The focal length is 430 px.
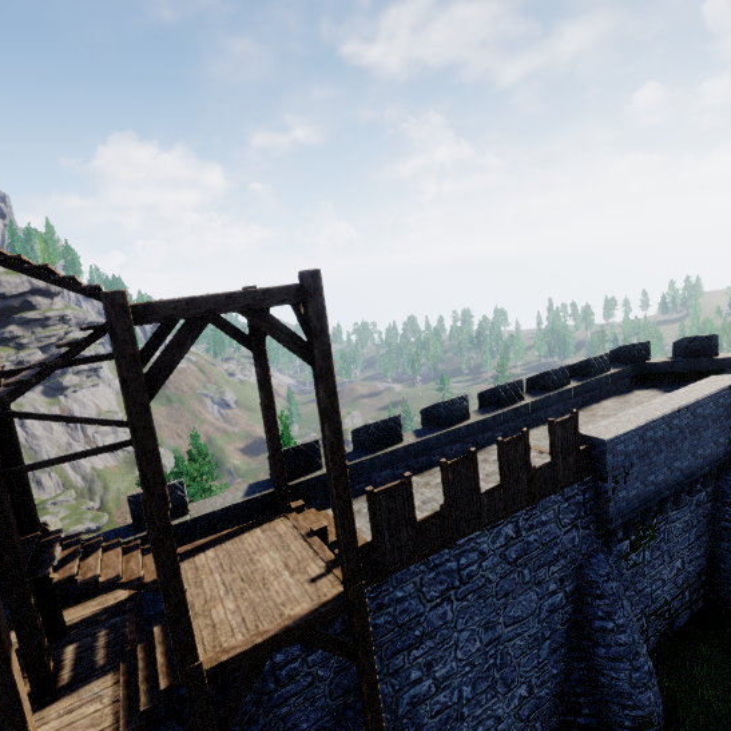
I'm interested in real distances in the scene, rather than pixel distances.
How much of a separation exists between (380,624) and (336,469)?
4.79 m

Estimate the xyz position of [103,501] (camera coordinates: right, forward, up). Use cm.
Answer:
(-4426, 7068, -2295)

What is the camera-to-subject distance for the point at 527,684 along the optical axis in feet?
42.3

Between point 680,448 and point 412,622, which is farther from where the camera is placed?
point 680,448

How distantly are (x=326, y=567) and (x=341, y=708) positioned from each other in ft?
11.2

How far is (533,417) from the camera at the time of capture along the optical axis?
17440 mm

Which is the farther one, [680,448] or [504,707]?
[680,448]

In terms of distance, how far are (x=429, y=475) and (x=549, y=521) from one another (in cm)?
368

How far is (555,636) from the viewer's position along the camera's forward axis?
13.4 metres

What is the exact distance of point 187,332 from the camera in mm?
6239

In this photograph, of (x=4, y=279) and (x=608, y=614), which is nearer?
(x=608, y=614)

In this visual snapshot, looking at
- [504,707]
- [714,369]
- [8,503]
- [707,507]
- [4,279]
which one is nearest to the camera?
[8,503]

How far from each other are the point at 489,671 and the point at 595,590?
4.10 meters

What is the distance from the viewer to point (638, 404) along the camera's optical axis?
18577mm

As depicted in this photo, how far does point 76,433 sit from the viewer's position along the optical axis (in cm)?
7621

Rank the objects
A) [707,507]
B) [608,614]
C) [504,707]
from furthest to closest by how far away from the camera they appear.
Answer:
[707,507] → [608,614] → [504,707]

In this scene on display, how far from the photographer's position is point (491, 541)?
38.0 feet

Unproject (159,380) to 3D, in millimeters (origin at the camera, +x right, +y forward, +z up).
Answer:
(-3016, 6110, -214)

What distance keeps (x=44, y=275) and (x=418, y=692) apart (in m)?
12.3

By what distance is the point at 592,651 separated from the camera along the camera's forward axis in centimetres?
1354

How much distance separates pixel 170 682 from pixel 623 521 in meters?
13.1

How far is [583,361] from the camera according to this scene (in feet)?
64.9

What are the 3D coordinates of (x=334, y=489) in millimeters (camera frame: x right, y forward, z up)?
(-568, 7653, -2206)
